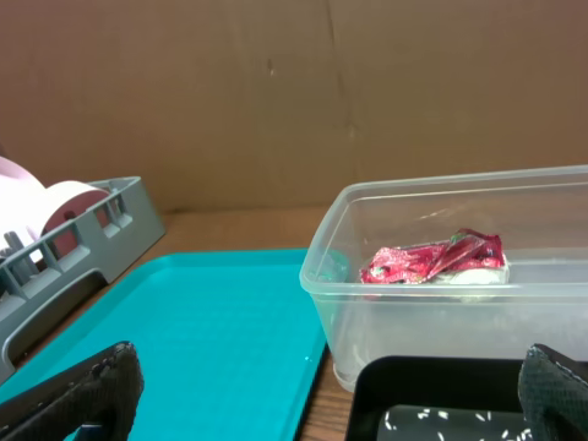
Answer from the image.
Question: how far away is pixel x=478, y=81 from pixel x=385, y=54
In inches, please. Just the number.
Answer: 5.0

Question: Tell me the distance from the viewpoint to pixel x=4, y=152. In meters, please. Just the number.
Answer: 0.894

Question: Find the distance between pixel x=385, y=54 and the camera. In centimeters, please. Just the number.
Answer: 52.3

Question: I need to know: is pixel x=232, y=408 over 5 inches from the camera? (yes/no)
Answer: Yes.

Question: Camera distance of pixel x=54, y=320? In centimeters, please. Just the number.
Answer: 50.0

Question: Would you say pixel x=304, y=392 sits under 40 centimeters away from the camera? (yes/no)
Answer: Yes.

